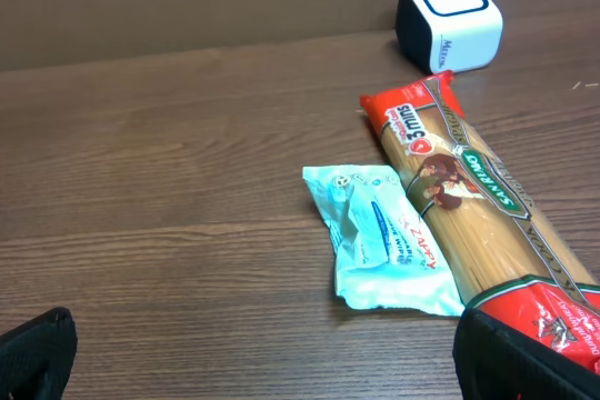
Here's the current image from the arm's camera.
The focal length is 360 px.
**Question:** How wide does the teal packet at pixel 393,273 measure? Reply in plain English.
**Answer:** Approximately 6.8 cm.

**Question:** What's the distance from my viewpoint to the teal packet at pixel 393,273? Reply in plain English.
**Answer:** 23.3 cm from the camera.

